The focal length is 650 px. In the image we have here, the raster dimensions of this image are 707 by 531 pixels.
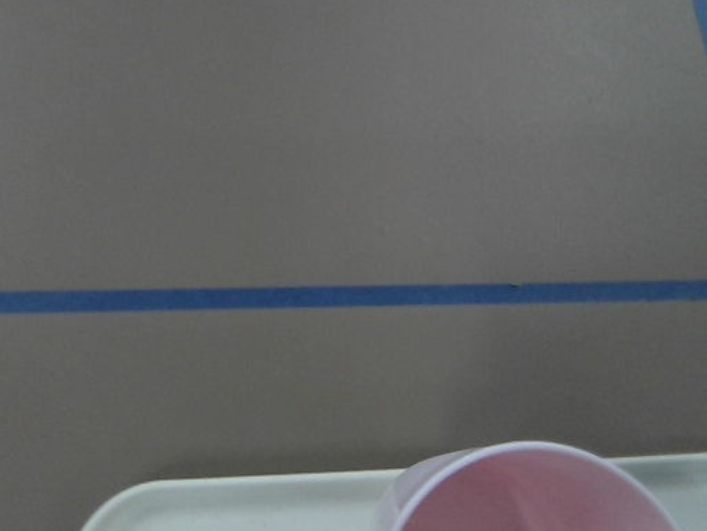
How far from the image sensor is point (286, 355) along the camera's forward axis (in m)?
0.285

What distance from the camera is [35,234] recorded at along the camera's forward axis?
0.289m

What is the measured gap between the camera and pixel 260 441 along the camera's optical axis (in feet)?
0.892

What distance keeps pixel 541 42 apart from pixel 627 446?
212 mm

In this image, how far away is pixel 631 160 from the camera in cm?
33.7

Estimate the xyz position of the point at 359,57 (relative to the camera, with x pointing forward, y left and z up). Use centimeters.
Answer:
(33.8, -0.3, 10.9)

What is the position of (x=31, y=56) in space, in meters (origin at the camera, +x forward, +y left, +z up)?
(0.317, 0.162, 0.105)

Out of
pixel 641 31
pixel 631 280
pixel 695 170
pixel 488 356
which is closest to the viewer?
pixel 488 356

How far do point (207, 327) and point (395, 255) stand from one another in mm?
93

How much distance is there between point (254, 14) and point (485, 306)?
194mm

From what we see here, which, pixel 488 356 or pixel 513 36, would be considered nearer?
pixel 488 356

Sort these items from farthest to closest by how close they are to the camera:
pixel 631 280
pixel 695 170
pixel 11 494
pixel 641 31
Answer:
pixel 641 31, pixel 695 170, pixel 631 280, pixel 11 494

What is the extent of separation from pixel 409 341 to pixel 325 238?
0.201ft

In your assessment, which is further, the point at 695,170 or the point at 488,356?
the point at 695,170

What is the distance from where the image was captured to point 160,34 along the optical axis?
0.329 meters

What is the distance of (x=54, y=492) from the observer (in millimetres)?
257

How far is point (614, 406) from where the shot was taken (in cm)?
29.4

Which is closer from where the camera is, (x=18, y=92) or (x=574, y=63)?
(x=18, y=92)

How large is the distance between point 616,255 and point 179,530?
0.234 m

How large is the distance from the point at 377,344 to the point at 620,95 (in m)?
0.192

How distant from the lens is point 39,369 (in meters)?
0.270

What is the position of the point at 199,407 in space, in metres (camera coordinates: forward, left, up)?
(0.273, 0.065, -0.060)

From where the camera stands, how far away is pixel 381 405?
0.928 feet
